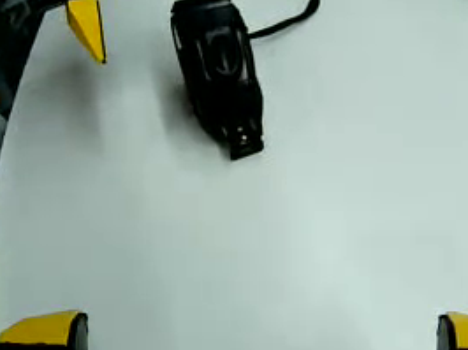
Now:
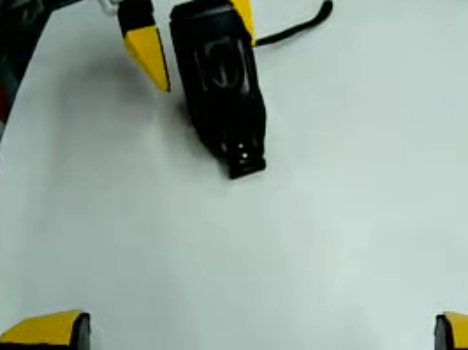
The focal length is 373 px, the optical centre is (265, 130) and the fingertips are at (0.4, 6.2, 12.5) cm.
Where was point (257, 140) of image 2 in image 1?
[255, 123]
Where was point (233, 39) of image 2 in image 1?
[232, 29]
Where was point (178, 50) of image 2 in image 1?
[180, 40]
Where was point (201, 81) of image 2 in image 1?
[203, 70]
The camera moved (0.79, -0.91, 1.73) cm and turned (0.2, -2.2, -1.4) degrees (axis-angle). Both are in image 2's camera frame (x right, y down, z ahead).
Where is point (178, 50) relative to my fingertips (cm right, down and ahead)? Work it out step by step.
Same point in image 1: (180, 40)
Lens distortion: small
Without the rotation = (180, 40) rotated by (-0.2, 2.2, 1.4) degrees = (197, 40)
Parallax in x = 197 - 178 = 19 px
Pixels from centre = 197 - 265 = -68 px
Depth = (focal length × move right - pixels from centre × move ahead) / parallax = (373 × 0.79 - (-68) × 1.73) / 19 = (294.67 - (-117.64)) / 19 = 412.31 / 19 = 21.7 cm
Right of the camera ≈ -5.2 cm
Down from the camera ≈ -4.9 cm
From the fingertips = (right, down, depth) - fingertips = (-5.2, -4.9, 21.7) - (0.4, 6.2, 12.5) = (-5.6, -11.1, 9.2) cm
Between the fingers? no
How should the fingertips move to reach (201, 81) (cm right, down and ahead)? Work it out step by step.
Same point in image 1: (203, 70)
Lens distortion: small
Without the rotation = (203, 70) rotated by (-0.2, 2.2, 1.4) degrees = (219, 70)
Parallax in x = 219 - 201 = 18 px
Pixels from centre = 219 - 265 = -46 px
Depth = (focal length × move right - pixels from centre × move ahead) / parallax = (373 × 0.79 - (-46) × 1.73) / 18 = (294.67 - (-79.58)) / 18 = 374.25 / 18 = 20.8 cm
Right of the camera = (x - centre x) × depth / focal length = (201 - 265) × 20.8 / 373 = -3.6 cm
Down from the camera = (y - centre y) × depth / focal length = (81 - 130) × 20.8 / 373 = -2.7 cm
From the fingertips = (right, down, depth) - fingertips = (-3.6, -2.7, 20.8) - (0.4, 6.2, 12.5) = (-4.0, -8.9, 8.3) cm
Between the fingers? no
